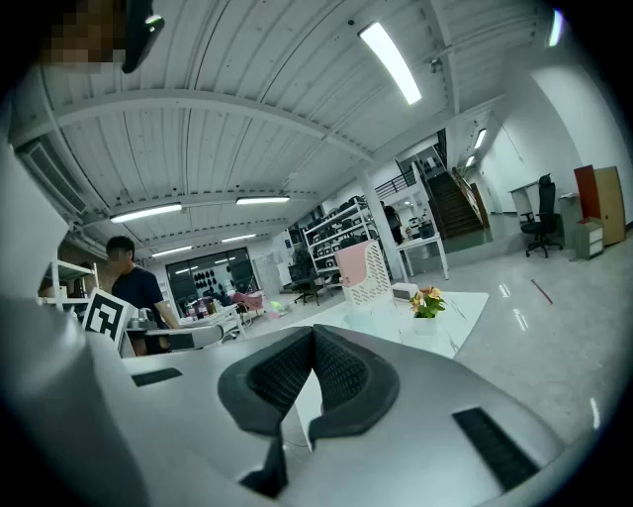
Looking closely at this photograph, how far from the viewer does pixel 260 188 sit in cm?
300.2

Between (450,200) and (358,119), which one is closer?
(358,119)

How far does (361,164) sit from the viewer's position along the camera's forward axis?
3.119m

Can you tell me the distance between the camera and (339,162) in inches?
116.80

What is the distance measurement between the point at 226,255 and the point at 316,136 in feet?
14.697

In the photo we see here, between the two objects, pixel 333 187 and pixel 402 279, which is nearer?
pixel 402 279

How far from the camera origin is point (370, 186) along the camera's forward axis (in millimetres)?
3123

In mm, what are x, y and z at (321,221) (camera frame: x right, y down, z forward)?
(188, -769, 3933)

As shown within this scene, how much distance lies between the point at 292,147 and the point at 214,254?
4.194 meters

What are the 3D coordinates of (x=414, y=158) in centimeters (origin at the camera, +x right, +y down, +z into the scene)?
(312.0, -284.2, 370.3)

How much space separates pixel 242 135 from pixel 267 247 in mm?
3674

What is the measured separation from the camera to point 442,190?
3.521 metres

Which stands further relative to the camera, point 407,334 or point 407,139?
point 407,139

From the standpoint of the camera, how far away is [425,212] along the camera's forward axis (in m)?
3.853

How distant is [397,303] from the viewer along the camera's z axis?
0.620 m

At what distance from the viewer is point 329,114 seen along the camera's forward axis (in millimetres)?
1647

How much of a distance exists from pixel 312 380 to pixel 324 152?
10.104 feet
